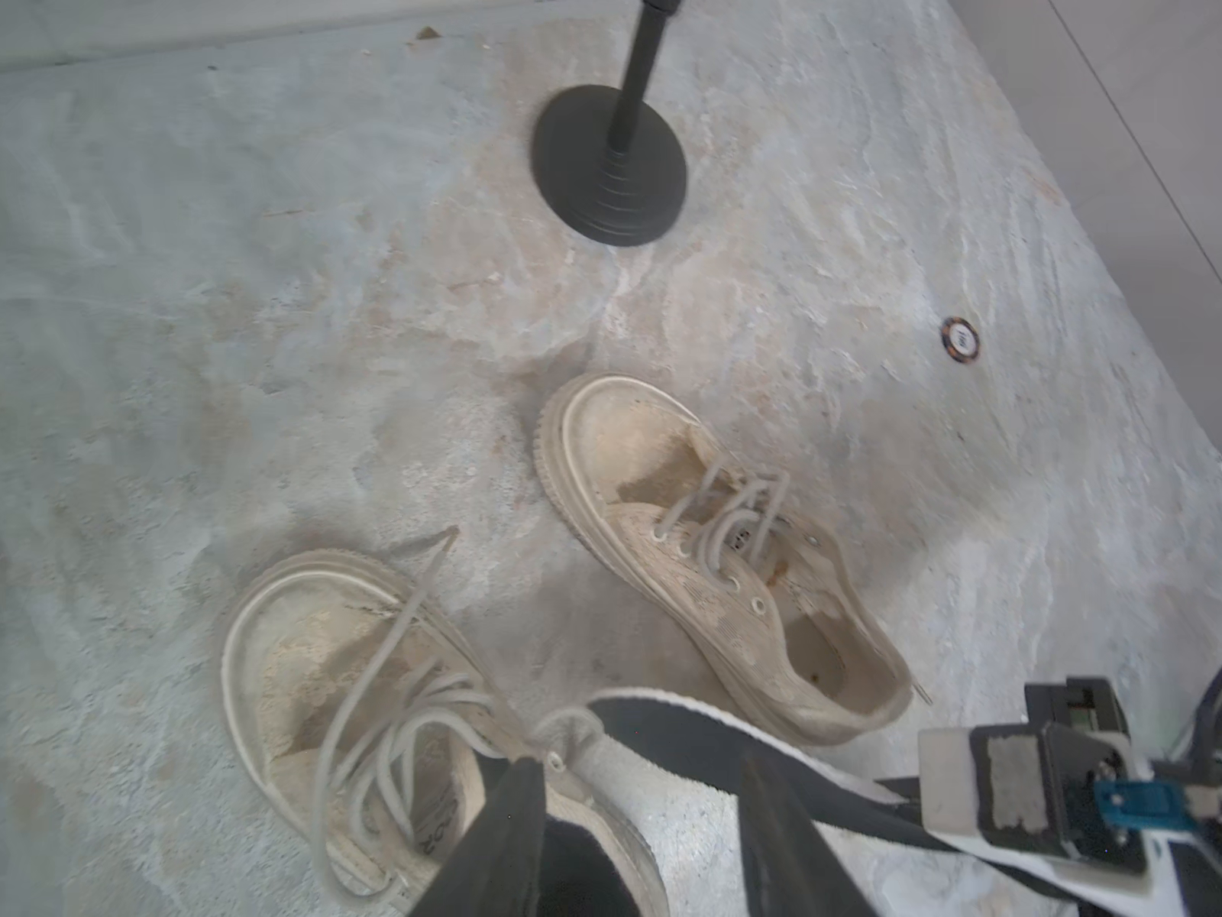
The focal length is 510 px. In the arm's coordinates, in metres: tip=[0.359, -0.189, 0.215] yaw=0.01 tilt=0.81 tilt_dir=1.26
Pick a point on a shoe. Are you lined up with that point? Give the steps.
Shoe: at (693, 529)
Going straight down, the gripper lands at: (532, 688)
Gap right in the picture ≈ 0.068 m
Gap up in the picture ≈ 0.071 m
Picture right, in the arm's axes = (cos(yaw), sin(yaw)) = (cos(0.01), sin(0.01)) = (1.000, 0.010)
Picture up, in the arm's axes = (-sin(yaw), cos(yaw)) = (-0.010, 1.000)
Move = gap right * picture right + gap up * picture up = 0.068 * (1.000, 0.010) + 0.071 * (-0.010, 1.000) = (0.067, 0.072) m
Target = tip + move = (0.359, -0.189) + (0.067, 0.072) = (0.426, -0.117) m
Length of the move = sqrt(0.067^2 + 0.072^2) = 0.098 m
Lined up (within 0.02 m)? 0.098 >= 0.02, so no
